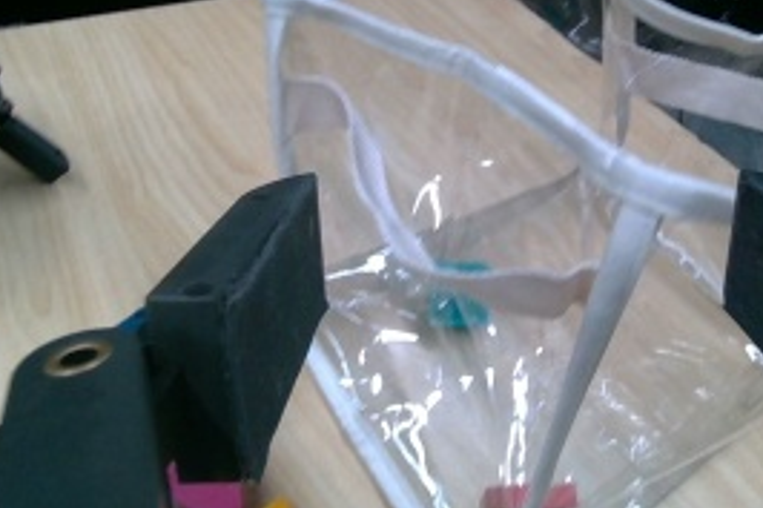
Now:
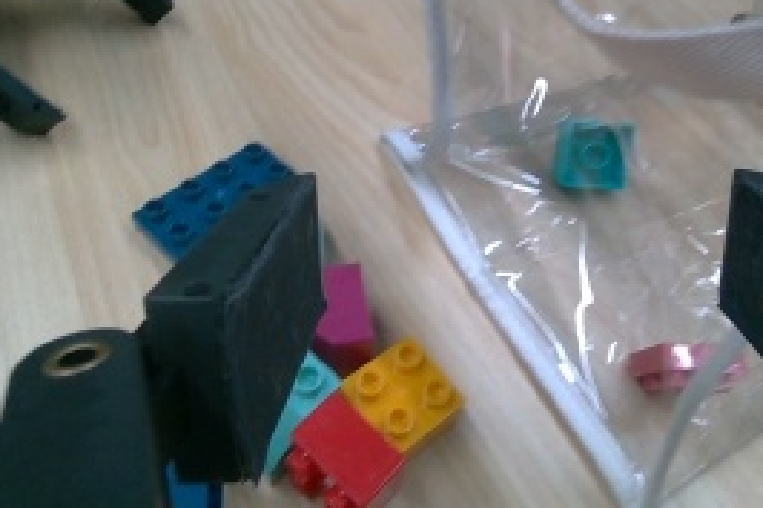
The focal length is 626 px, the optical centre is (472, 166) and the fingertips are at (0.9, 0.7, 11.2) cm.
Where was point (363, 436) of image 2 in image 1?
out of view
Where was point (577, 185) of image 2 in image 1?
[441, 324]
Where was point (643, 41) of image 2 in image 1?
[434, 279]
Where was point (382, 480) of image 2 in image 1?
out of view
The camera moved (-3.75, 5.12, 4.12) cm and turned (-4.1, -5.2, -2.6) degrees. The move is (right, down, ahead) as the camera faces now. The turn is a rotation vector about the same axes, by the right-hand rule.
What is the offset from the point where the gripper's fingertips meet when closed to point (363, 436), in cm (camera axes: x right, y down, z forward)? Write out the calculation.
In image 1: out of view, so can't triangulate
Depth by eye ≈ 18.8 cm
Right of the camera = (x − centre x) × depth ÷ focal length = (363 − 472) × 18.8 ÷ 626 = -3.3 cm
Down from the camera = (y − centre y) × depth ÷ focal length = (436 − 166) × 18.8 ÷ 626 = 8.1 cm
From the fingertips = (right, down, depth) − fingertips = (-3.3, 8.1, 18.8) − (0.9, 0.7, 11.2) = (-4.2, 7.4, 7.6) cm
Between the fingers? no
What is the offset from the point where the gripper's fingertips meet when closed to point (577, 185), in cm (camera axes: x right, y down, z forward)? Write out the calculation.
In image 1: (441, 324)
Lens distortion: small
Corrected for the turn = (441, 324) rotated by (4.1, 5.2, 2.6) degrees = (492, 277)
Parallax in y = 277 − 185 = 92 px
Pixels from centre = 277 − 166 = 111 px
Depth = (focal length × move down − pixels from centre × move ahead) ÷ parallax = (626 × 5.12 − 111 × 4.12) ÷ 92 = (3205.12 − 457.32) ÷ 92 = 2747.8 ÷ 92 = 29.9 cm
Right of the camera = (x − centre x) × depth ÷ focal length = (577 − 472) × 29.9 ÷ 626 = 5.0 cm
Down from the camera = (y − centre y) × depth ÷ focal length = (185 − 166) × 29.9 ÷ 626 = 0.9 cm
From the fingertips = (right, down, depth) − fingertips = (5.0, 0.9, 29.9) − (0.9, 0.7, 11.2) = (4.1, 0.2, 18.7) cm
Between the fingers? no
